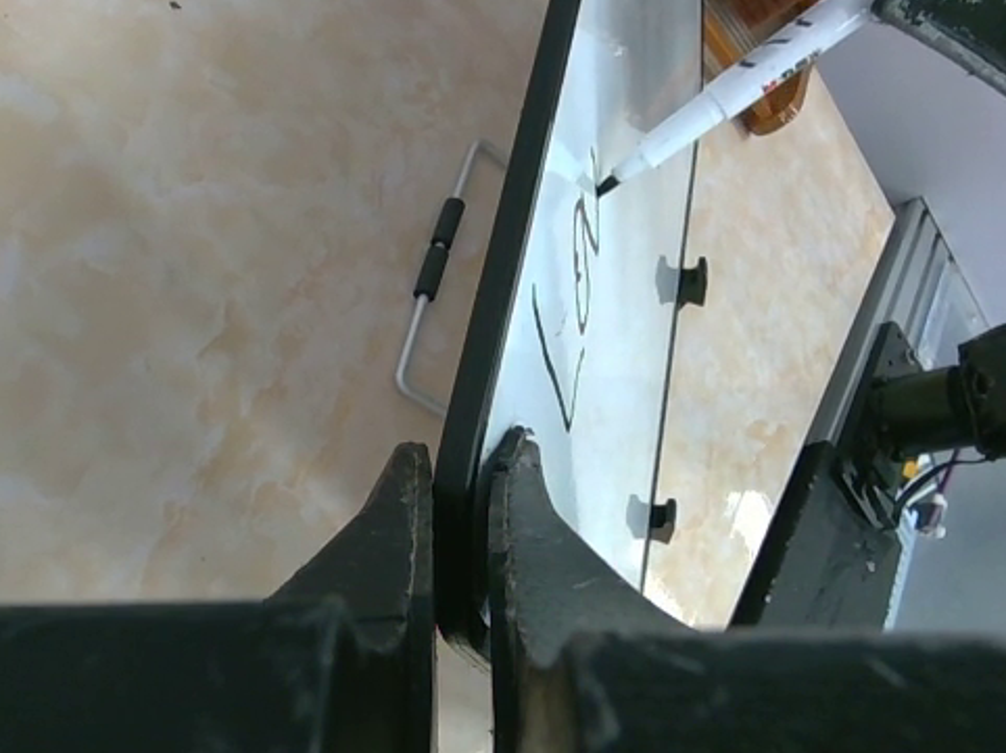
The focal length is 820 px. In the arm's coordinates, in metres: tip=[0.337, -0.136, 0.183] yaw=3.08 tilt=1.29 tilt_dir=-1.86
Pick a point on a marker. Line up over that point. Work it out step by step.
Marker: pixel (842, 13)
Going straight down, the gripper lands at: (169, 548)
Offset right in the image ≈ 0.068 m
Offset up in the image ≈ 0.102 m
Image right, in the arm's axes = (cos(yaw), sin(yaw)) = (cos(3.08), sin(3.08)) = (-0.998, 0.062)
Image up, in the arm's axes = (-sin(yaw), cos(yaw)) = (-0.062, -0.998)
Move = offset right * image right + offset up * image up = 0.068 * (-0.998, 0.062) + 0.102 * (-0.062, -0.998) = (-0.074, -0.098) m
Goal = tip + move = (0.337, -0.136) + (-0.074, -0.098) = (0.263, -0.234) m
Distance to move = sqrt((-0.074)^2 + (-0.098)^2) = 0.123 m
Already lined up (within 0.02 m)? 0.123 >= 0.02, so no
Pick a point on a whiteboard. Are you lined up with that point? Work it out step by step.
Whiteboard: pixel (564, 361)
Going straight down, the gripper lands at: (169, 548)
Offset right in the image ≈ 0.027 m
Offset up in the image ≈ 0.025 m
Image right, in the arm's axes = (cos(yaw), sin(yaw)) = (cos(3.08), sin(3.08)) = (-0.998, 0.062)
Image up, in the arm's axes = (-sin(yaw), cos(yaw)) = (-0.062, -0.998)
Move = offset right * image right + offset up * image up = 0.027 * (-0.998, 0.062) + 0.025 * (-0.062, -0.998) = (-0.028, -0.023) m
Goal = tip + move = (0.337, -0.136) + (-0.028, -0.023) = (0.309, -0.159) m
Distance to move = sqrt((-0.028)^2 + (-0.023)^2) = 0.036 m
Lined up (within 0.02 m)? 0.036 >= 0.02, so no
